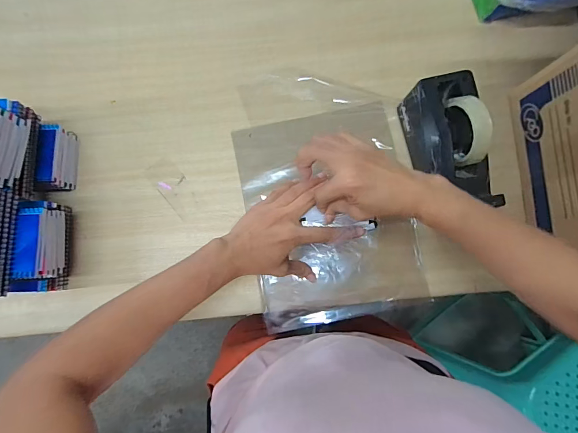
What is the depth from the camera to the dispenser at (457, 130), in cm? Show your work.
Edge pixels: (459, 70), (496, 207)
Actual size parallel to the image plane: about 20.0 cm
Size in the image = sqrt((496 - 459)^2 + (207 - 70)^2) = 142 px
Focal length: about 350 px
Depth = focal length * actual size / size in the image = 350 * 20.0 / 142 = 49.3 cm
